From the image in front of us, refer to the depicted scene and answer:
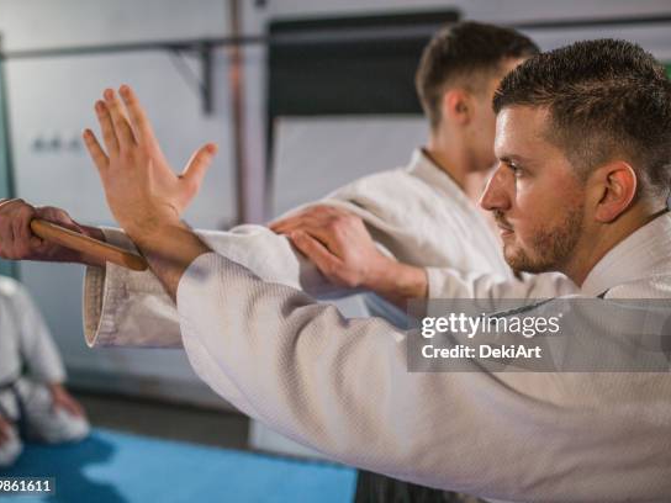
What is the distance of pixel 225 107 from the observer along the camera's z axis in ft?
10.7

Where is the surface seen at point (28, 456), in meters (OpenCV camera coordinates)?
(-1.52, 1.02, 3.00)

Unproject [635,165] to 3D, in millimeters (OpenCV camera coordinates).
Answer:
(421, -120, 839)

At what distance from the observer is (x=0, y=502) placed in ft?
8.10

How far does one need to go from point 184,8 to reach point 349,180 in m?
1.35

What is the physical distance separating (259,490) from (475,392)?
214 centimetres

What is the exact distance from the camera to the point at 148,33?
3.35m

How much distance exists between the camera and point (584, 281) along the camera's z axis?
3.09ft

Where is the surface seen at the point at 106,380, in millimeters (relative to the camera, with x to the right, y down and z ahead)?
(-1421, 801, 3743)

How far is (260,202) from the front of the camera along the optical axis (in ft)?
10.7

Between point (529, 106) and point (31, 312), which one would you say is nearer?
point (529, 106)

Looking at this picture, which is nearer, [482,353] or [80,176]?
[482,353]

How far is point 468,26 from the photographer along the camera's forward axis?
147 cm

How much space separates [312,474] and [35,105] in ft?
8.88

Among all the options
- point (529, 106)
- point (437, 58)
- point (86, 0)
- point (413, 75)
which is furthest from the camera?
point (86, 0)

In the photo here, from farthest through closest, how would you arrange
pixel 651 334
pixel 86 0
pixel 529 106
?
pixel 86 0 > pixel 529 106 > pixel 651 334

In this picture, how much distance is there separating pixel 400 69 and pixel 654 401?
7.99 ft

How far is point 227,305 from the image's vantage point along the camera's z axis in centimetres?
77

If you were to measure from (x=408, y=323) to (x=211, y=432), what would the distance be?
223 cm

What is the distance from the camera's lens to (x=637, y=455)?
67cm

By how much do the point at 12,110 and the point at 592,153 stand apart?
12.3 feet

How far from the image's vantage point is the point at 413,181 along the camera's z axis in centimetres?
142

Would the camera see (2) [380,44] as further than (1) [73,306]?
No
